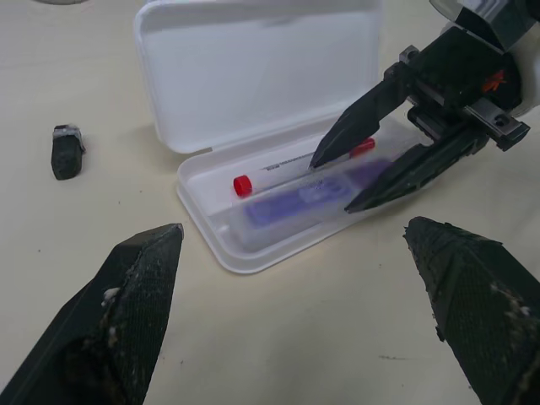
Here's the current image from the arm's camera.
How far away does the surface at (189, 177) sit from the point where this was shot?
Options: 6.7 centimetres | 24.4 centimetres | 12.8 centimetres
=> 24.4 centimetres
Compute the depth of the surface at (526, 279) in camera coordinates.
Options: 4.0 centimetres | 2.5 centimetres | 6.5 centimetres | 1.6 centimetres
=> 6.5 centimetres
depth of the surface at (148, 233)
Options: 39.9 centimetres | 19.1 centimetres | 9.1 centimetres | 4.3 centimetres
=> 9.1 centimetres
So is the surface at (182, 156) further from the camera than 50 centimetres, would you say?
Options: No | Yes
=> No
